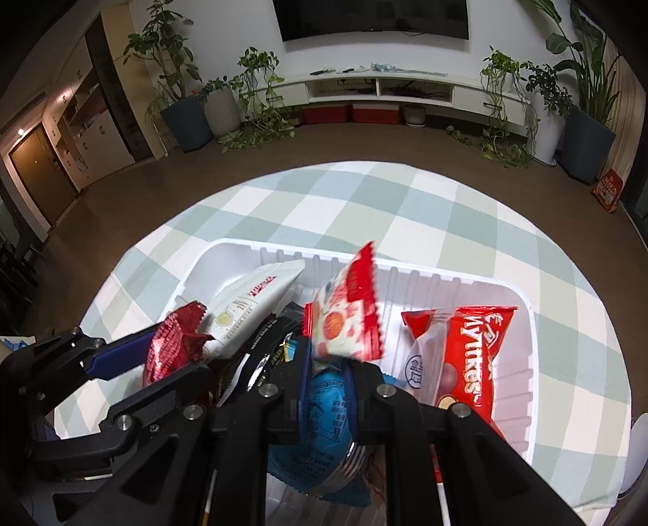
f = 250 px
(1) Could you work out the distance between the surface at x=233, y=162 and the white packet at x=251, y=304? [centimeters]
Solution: 167.7 cm or so.
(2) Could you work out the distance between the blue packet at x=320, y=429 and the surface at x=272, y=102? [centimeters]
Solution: 189.6 cm or so.
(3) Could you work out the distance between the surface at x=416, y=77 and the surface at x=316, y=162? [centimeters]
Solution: 90.3 cm or so.
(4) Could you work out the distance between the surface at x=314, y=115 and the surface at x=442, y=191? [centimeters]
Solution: 175.1 cm or so.
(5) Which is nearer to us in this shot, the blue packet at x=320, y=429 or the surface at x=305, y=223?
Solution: The blue packet at x=320, y=429, I think.
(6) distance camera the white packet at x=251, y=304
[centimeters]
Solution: That's 13.6 cm.
